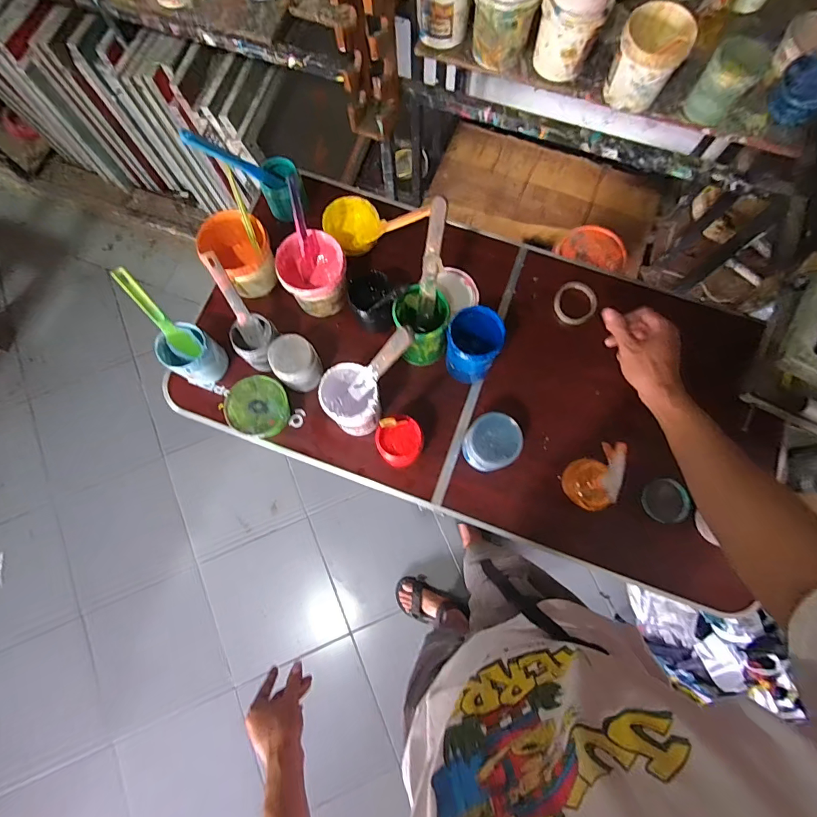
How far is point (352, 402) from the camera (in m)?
0.711
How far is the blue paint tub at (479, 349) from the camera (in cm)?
78.9
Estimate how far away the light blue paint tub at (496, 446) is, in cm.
76.7
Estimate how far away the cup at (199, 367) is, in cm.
81.2
